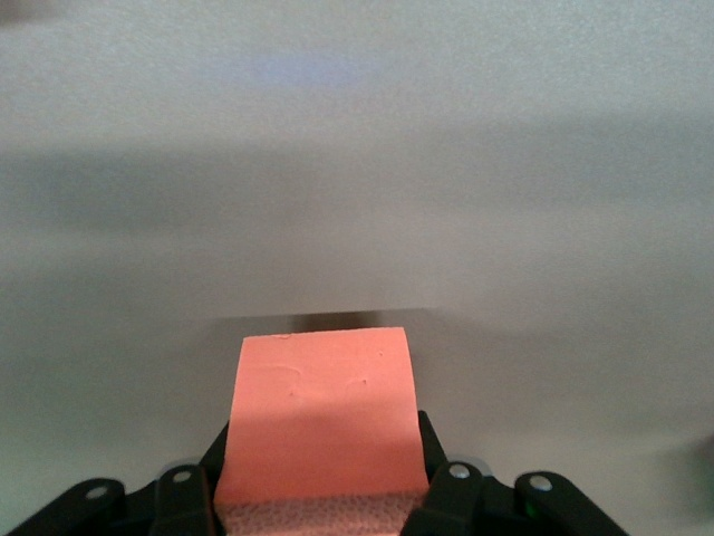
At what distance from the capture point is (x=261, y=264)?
0.177 m

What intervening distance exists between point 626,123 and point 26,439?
303 millimetres

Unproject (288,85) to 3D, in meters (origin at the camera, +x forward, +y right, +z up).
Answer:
(0.151, -0.025, 0.065)

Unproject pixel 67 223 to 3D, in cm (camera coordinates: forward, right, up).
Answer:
(17.1, -11.7, 1.8)

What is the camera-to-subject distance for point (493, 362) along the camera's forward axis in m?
0.194

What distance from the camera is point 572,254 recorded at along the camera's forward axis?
174mm

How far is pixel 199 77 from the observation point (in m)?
0.150

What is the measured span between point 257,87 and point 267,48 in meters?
0.013

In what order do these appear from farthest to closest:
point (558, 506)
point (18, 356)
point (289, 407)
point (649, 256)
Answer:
point (18, 356), point (649, 256), point (289, 407), point (558, 506)

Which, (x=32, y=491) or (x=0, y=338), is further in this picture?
(x=32, y=491)

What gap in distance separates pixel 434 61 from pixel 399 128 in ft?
0.081

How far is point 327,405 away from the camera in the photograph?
0.131m

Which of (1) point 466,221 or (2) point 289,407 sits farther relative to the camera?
(1) point 466,221

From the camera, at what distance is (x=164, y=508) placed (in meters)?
0.096

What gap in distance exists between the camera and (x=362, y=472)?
0.115 meters

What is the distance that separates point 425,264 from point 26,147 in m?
0.158

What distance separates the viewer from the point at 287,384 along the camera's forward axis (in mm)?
138
